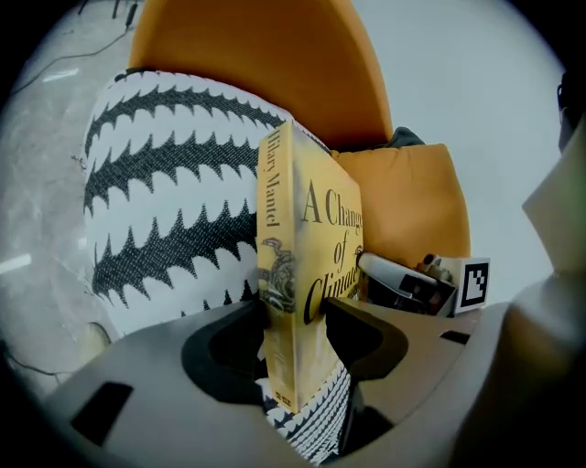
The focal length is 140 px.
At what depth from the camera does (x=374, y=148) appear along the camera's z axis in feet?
1.000

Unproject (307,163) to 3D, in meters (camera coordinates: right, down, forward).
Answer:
(0.009, -0.047, 0.084)

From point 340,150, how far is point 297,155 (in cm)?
32.7

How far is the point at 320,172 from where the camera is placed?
96mm

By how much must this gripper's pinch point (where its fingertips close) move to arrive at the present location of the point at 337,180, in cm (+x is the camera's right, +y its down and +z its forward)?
(3.0, -10.0, 0.3)

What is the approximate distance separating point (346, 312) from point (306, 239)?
0.047 metres

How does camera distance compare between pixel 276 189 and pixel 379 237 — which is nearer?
pixel 276 189

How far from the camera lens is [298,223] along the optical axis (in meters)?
0.074

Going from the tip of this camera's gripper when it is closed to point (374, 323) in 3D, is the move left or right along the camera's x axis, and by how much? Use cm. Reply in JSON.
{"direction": "right", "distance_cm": 2.8}

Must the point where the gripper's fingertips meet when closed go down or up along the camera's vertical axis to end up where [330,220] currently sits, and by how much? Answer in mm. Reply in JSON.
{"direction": "up", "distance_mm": 64}

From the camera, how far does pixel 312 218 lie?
0.281ft

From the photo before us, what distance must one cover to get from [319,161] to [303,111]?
0.174 m

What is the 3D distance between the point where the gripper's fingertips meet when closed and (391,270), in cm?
11.6

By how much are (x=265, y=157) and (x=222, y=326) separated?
0.098m

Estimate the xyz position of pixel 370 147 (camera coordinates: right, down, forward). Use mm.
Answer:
(208, -236, 309)

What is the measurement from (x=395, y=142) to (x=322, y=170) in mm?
378

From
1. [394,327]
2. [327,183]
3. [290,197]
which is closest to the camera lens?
[394,327]

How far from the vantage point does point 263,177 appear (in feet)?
0.277

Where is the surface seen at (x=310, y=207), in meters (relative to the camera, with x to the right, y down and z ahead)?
(0.011, -0.017, 0.085)

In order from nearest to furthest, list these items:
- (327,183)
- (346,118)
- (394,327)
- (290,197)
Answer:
(394,327)
(290,197)
(327,183)
(346,118)

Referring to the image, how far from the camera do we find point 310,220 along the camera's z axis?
0.276 feet

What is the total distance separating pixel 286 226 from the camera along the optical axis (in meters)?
0.073

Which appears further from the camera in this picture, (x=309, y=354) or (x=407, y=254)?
(x=407, y=254)

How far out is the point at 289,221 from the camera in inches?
2.82

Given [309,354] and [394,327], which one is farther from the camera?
[309,354]

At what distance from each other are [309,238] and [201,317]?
0.240 ft

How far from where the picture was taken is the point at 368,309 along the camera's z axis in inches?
2.49
